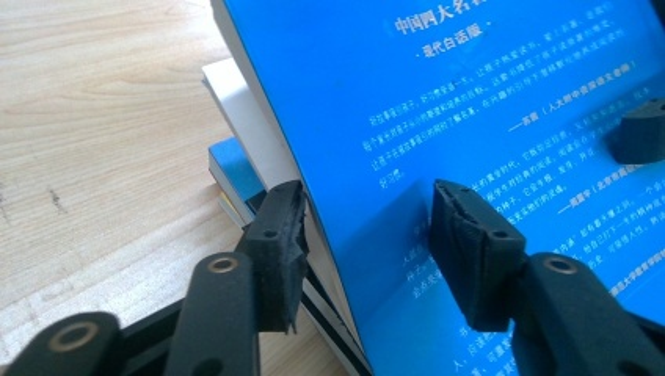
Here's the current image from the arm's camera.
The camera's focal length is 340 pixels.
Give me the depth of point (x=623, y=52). 14.9 centimetres
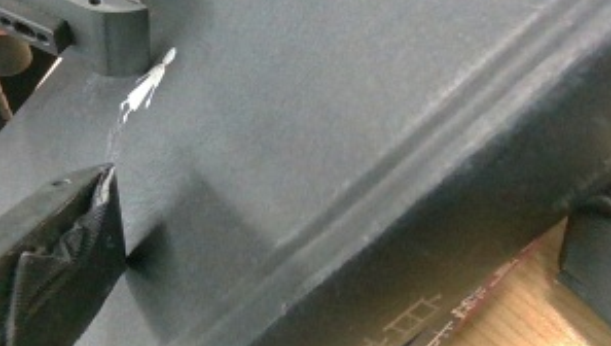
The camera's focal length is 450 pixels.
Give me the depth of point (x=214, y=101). 10.0 centimetres
